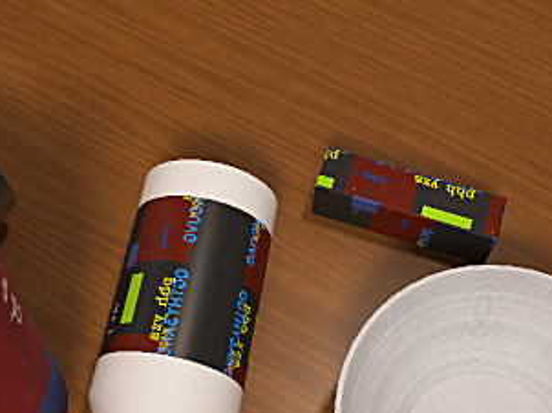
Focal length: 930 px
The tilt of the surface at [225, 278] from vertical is 57 deg.
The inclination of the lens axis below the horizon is 63 deg.
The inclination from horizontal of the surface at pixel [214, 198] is 11 deg.
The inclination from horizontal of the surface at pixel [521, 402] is 1 deg.
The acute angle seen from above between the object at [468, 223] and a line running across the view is 18 deg.
